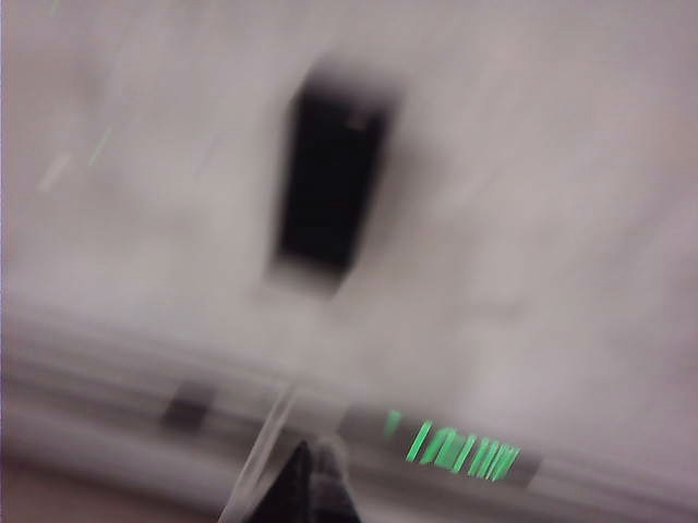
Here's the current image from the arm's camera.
Identify whichever of the surface at (x=305, y=434) and the surface at (x=681, y=209) lies farther from the camera. The surface at (x=305, y=434).
